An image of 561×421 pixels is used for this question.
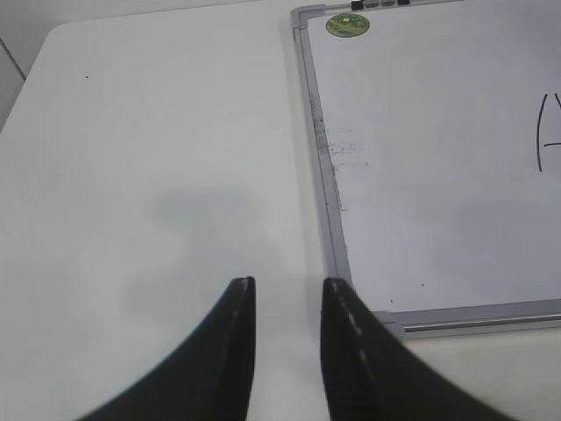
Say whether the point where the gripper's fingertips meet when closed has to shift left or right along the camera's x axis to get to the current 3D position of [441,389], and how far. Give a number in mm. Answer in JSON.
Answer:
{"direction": "right", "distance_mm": 23}

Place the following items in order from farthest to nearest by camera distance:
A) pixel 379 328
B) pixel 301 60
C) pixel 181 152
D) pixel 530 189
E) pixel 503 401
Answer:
pixel 301 60
pixel 181 152
pixel 530 189
pixel 503 401
pixel 379 328

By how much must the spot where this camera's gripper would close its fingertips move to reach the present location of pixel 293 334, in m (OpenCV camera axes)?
(0.006, 0.061, 0.180)

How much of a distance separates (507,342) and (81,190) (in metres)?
0.369

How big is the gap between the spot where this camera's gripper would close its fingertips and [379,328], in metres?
0.036

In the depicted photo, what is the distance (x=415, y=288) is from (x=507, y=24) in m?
0.384

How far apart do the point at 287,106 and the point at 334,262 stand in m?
0.198

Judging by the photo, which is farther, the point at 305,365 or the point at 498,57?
the point at 498,57

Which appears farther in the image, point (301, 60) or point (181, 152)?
point (301, 60)

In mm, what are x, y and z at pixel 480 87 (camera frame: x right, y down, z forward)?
(207, -112, 450)

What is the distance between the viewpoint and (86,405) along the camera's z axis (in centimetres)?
28.1

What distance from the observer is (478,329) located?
0.954 ft

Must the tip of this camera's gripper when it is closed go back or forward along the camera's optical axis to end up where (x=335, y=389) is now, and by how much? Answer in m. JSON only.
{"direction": "back", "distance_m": 0.020}

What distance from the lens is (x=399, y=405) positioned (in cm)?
6.4

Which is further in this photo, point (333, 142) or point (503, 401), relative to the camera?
point (333, 142)

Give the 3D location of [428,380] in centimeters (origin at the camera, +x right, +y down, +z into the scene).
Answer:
(2.4, 3.0, 7.2)

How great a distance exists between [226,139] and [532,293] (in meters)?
0.291

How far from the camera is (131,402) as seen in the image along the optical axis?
6.5 cm

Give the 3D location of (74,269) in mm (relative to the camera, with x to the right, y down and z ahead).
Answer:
(-165, 59, 349)

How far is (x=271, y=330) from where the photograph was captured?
303mm

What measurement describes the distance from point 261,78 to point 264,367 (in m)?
0.323

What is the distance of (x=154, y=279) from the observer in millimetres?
337

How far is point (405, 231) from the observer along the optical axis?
13.54 inches

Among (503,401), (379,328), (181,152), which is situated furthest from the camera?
(181,152)

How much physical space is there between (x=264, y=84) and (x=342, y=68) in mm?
90

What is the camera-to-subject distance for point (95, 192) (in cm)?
40.1

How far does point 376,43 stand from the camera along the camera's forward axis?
516 millimetres
